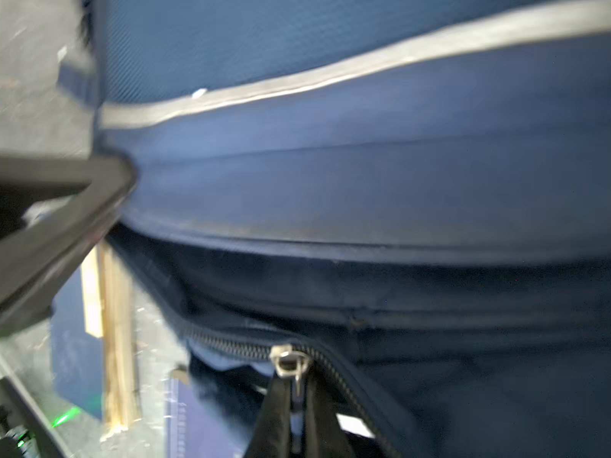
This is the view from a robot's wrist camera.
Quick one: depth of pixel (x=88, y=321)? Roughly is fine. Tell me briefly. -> Approximately 23 cm.
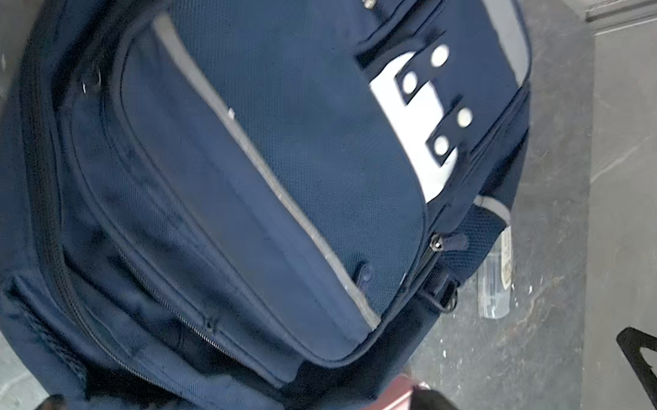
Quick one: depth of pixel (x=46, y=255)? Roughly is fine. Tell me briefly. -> Approximately 14 cm.
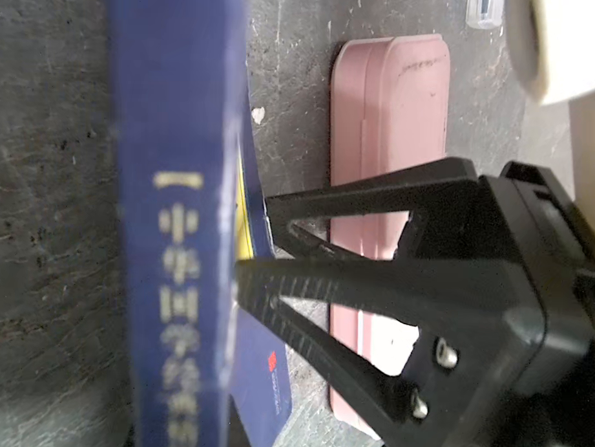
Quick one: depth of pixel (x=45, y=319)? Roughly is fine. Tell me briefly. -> Approximately 11 cm.
